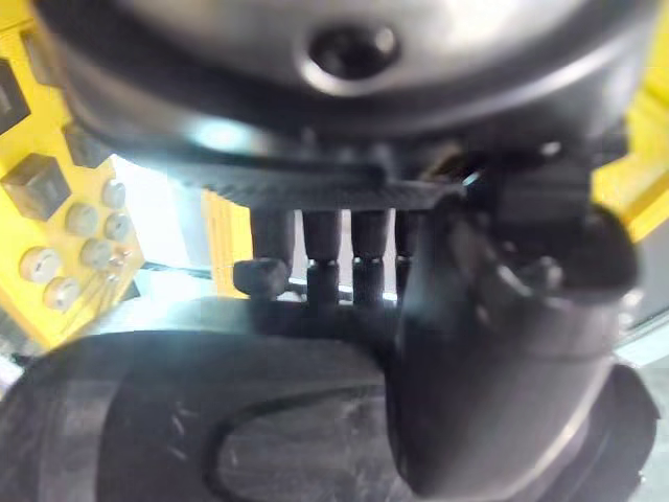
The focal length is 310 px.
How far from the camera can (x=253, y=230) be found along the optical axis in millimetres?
117

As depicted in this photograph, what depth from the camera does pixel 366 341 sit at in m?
0.093

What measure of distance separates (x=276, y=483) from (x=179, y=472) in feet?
0.096

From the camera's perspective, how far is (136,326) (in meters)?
0.097

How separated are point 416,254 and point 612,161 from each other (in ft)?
0.118

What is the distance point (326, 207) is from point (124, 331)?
0.075 meters

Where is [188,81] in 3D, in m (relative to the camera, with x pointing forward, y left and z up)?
(0.045, 0.023, 0.027)

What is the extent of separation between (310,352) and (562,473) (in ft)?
0.325

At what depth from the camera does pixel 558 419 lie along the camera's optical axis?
53mm

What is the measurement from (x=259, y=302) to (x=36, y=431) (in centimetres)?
6.9

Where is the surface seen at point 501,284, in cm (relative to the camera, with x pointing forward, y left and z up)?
(4.7, -2.3, -0.2)

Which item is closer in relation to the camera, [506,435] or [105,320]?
[506,435]

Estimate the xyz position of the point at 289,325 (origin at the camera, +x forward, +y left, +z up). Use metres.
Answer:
(0.098, 0.019, -0.018)

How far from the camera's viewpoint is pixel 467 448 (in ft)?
0.199

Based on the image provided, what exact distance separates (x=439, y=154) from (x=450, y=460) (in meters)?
0.061

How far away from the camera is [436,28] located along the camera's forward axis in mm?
43

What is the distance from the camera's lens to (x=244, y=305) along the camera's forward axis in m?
0.104

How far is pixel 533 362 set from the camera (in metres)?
0.048

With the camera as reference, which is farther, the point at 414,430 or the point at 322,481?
the point at 322,481

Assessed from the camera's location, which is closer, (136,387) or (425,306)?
(425,306)

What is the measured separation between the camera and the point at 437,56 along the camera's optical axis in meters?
0.044

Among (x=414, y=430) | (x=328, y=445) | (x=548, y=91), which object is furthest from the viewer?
(x=328, y=445)

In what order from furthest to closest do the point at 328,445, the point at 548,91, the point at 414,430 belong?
the point at 328,445 > the point at 414,430 > the point at 548,91
